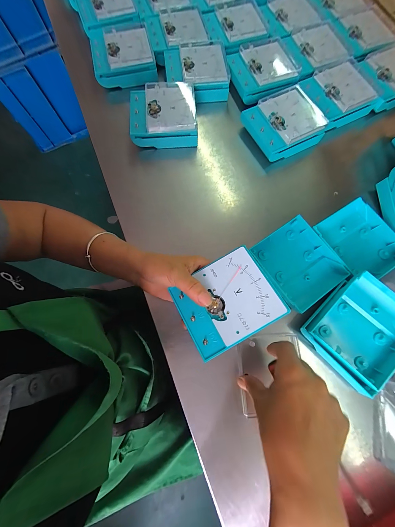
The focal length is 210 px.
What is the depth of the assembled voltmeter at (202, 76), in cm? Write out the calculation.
Opposite edges: (165, 71), (229, 71)
True size ≈ 12.6 cm
Size in pixels = 229 − 165 = 64 px
Distance from the camera = focal length × true size ÷ size in pixels = 210 × 12.6 ÷ 64 = 41.3 cm
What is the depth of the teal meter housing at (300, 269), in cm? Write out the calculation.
Opposite edges: (277, 229), (325, 295)
True size ≈ 12.3 cm
Size in pixels = √((325 − 277)² + (295 − 229)²) = 82 px
Distance from the camera = focal length × true size ÷ size in pixels = 210 × 12.3 ÷ 82 = 31.5 cm
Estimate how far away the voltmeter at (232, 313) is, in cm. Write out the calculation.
Opposite edges: (186, 328), (270, 279)
True size ≈ 11.7 cm
Size in pixels = √((270 − 186)² + (328 − 279)²) = 97 px
Distance from the camera = focal length × true size ÷ size in pixels = 210 × 11.7 ÷ 97 = 25.3 cm
